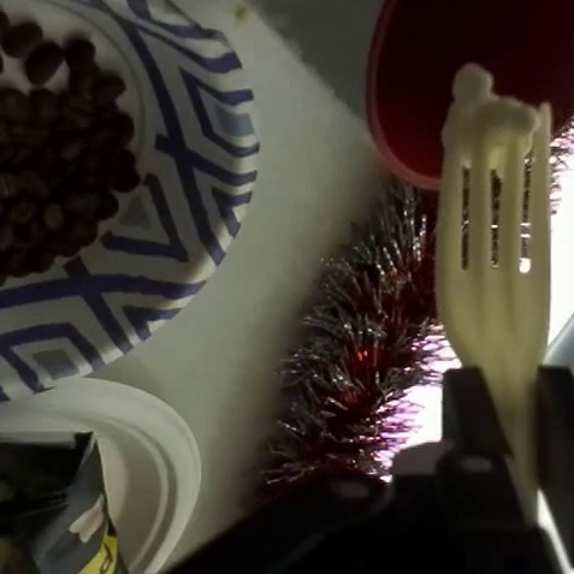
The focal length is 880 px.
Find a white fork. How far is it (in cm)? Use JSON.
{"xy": [492, 276], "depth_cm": 17.3}
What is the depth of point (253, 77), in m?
0.310
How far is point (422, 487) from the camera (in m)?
0.128
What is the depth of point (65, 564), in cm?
32.4
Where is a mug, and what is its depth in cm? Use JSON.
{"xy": [513, 11], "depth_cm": 23.9}
